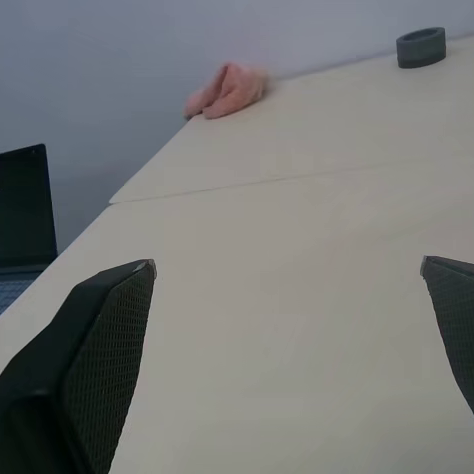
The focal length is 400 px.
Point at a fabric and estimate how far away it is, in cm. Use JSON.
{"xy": [236, 86], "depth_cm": 62.7}
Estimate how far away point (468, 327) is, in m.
0.08
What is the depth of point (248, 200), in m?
0.37
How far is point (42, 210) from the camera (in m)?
0.72
